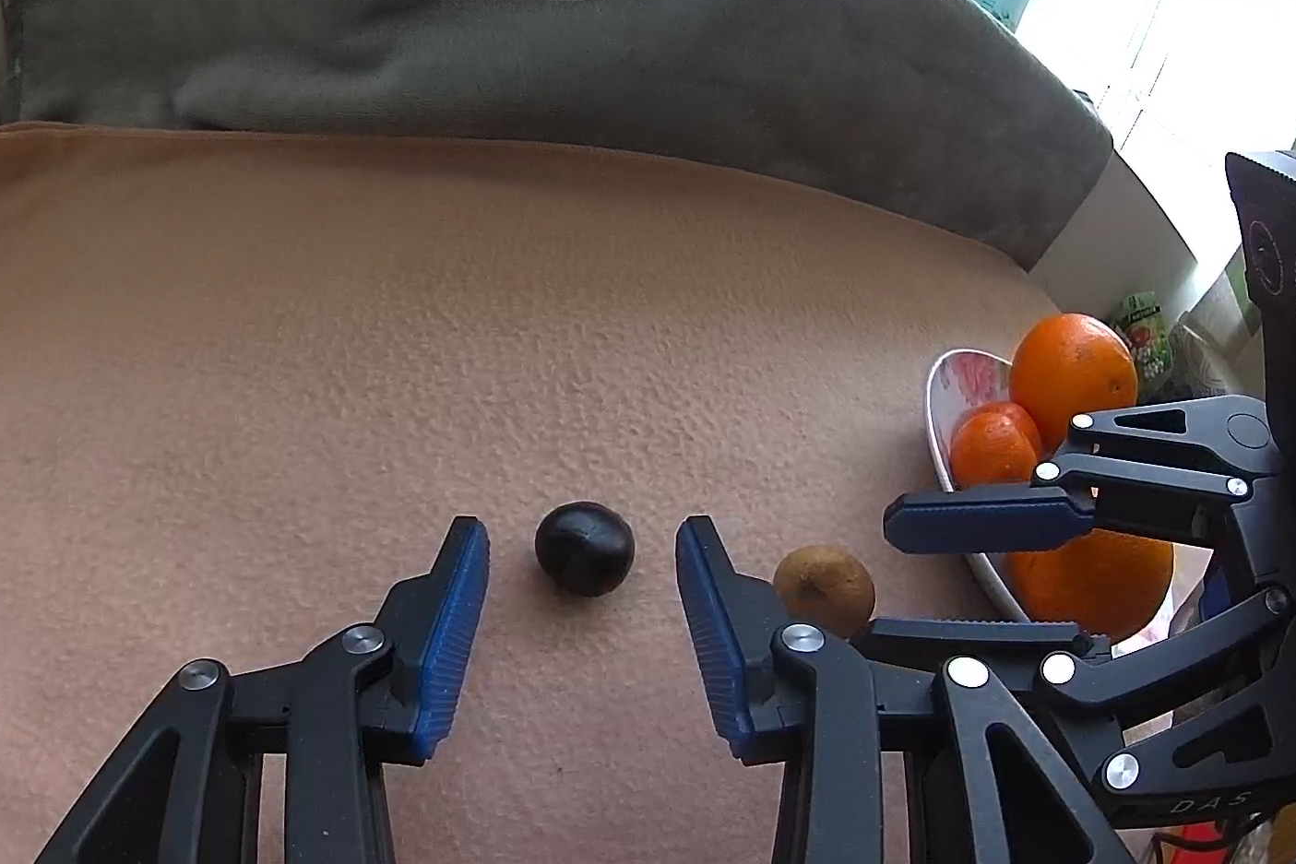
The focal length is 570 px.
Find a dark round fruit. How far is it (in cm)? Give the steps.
Pixel: (583, 548)
Edges: (534, 549), (635, 549)
Span in the image = 635 - 534 = 101 px
Actual span ≈ 2.4 cm
Depth = focal length · actual span / span in the image = 570 · 2.4 / 101 = 13.5 cm
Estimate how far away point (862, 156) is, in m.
0.316
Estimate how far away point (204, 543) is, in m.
0.114
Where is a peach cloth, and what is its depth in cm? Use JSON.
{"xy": [226, 372], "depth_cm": 14.8}
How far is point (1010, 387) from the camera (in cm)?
20.7
